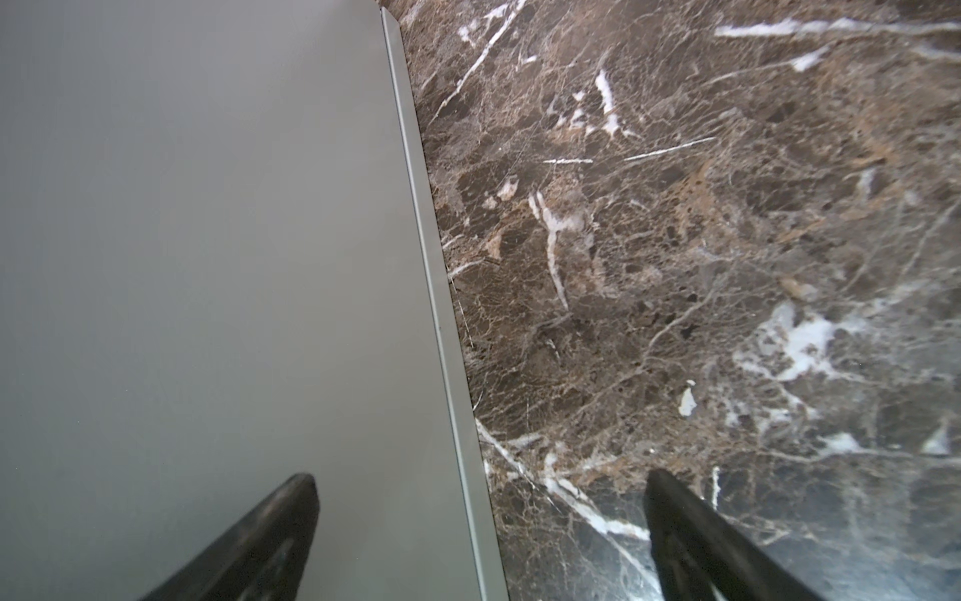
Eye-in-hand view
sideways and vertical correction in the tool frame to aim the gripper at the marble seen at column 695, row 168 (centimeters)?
10.5 cm right, then 6.7 cm up
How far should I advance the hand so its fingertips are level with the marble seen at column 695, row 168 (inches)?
4.2 in
